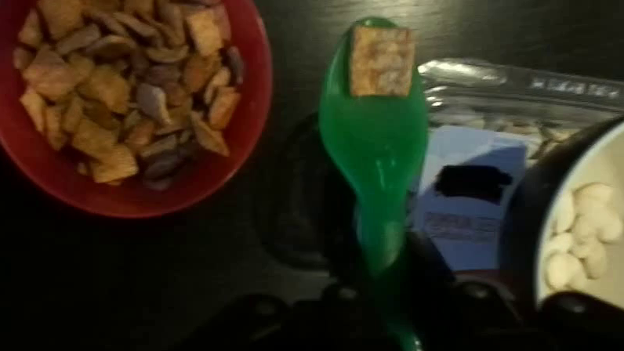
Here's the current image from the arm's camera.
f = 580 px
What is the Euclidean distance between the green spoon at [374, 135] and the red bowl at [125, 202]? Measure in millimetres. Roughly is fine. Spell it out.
one hundred forty-one millimetres
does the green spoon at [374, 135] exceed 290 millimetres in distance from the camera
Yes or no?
no
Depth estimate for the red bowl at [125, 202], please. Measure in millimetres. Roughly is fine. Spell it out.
two hundred fifty-five millimetres
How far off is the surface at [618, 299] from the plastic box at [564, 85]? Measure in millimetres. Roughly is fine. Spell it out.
one hundred three millimetres
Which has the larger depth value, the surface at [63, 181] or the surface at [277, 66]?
the surface at [277, 66]
